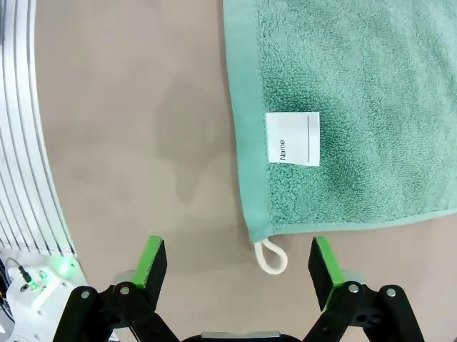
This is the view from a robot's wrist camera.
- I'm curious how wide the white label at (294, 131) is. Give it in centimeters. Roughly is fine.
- ~3 cm
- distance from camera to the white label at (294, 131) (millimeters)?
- ~145 mm
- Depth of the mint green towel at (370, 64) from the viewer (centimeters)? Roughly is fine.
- ~13 cm
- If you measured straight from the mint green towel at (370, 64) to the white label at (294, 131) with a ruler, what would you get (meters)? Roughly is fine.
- ~0.07 m
